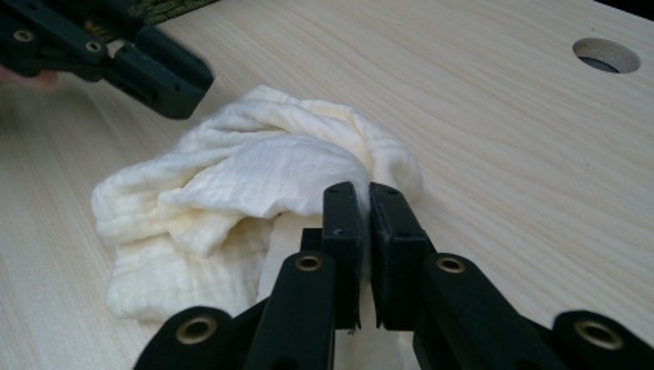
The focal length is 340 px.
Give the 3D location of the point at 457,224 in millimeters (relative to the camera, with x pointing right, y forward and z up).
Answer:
(71, 182, -21)

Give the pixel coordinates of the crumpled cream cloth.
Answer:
[247,224]

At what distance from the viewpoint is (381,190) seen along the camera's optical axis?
0.097 metres

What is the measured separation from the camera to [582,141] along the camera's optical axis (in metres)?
0.218

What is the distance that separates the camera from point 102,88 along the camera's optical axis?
9.75 inches

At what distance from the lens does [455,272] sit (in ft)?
0.218

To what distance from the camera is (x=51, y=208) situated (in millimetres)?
188

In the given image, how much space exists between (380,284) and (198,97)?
0.475 ft

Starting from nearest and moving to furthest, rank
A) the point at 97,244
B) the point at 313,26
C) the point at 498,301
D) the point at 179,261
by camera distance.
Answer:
the point at 498,301
the point at 179,261
the point at 97,244
the point at 313,26

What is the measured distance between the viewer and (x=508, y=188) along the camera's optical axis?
196 millimetres

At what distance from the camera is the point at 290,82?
25.1 cm

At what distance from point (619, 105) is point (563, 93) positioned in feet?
0.121

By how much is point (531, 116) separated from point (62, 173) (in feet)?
1.006

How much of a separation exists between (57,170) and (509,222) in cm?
26.7

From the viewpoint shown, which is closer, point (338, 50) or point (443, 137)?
point (443, 137)

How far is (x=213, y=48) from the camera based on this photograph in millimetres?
277

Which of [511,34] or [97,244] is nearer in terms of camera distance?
[97,244]

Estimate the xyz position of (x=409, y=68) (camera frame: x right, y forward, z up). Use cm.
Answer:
(6.5, 26.2, 9.1)
